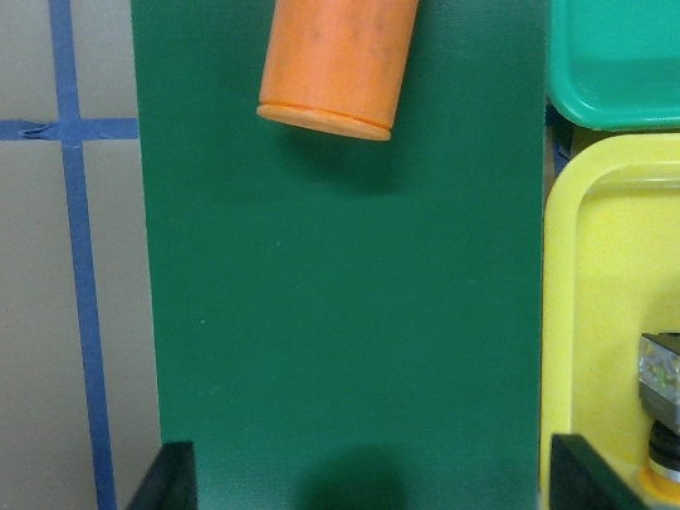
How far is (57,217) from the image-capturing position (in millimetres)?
284

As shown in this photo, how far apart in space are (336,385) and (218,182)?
0.09m

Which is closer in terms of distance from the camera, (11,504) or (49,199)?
(49,199)

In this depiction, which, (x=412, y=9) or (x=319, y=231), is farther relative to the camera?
(x=319, y=231)

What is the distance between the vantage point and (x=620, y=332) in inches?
11.80

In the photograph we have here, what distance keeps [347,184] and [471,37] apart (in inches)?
2.68

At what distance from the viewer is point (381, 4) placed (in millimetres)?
178

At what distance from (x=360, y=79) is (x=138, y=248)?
0.520ft

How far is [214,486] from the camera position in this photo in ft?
0.76

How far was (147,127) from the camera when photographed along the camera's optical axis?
0.21m

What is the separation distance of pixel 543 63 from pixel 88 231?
21.8 centimetres

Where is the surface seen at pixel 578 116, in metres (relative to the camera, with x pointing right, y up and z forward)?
(0.104, 0.061, 0.257)

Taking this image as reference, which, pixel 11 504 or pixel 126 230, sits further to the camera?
pixel 11 504

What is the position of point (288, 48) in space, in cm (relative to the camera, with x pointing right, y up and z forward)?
(-1.6, 6.4, 17.9)

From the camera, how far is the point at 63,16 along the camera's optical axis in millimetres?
269

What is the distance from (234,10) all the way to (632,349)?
0.25 meters

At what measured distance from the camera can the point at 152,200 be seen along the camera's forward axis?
211 millimetres

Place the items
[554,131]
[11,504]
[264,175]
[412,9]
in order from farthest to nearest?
1. [11,504]
2. [554,131]
3. [264,175]
4. [412,9]

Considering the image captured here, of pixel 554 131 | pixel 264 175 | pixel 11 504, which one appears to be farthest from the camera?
pixel 11 504

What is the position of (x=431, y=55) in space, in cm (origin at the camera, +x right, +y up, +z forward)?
(3.3, 7.1, 20.8)

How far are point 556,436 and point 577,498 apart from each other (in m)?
0.02

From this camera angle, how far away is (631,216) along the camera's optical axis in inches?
11.36

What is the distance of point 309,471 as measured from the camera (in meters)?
0.23
